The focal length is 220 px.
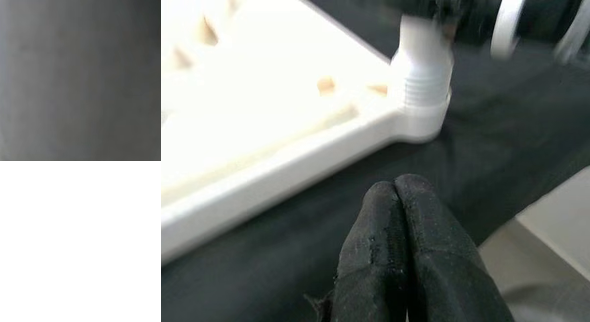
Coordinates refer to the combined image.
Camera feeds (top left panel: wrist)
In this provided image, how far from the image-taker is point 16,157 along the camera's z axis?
5.3 cm

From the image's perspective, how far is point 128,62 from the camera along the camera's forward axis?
44 millimetres

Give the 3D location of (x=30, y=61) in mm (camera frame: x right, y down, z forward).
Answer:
(-10, -4, 44)

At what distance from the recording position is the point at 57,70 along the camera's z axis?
0.145 ft

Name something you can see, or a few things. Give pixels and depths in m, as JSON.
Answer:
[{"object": "white leg", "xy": [100, 87], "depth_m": 0.045}]

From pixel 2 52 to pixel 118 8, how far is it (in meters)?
0.025

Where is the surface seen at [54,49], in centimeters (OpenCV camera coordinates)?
(-0.5, -0.6, 4.3)

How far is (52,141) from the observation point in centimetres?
4.9

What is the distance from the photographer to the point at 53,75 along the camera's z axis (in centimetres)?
4.5

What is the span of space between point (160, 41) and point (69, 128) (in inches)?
1.00

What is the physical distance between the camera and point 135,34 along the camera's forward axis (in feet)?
0.141

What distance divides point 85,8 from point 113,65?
1.2cm

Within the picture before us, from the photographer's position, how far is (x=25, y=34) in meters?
0.043

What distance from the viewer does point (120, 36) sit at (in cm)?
4.3

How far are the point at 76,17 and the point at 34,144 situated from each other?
3.0 cm
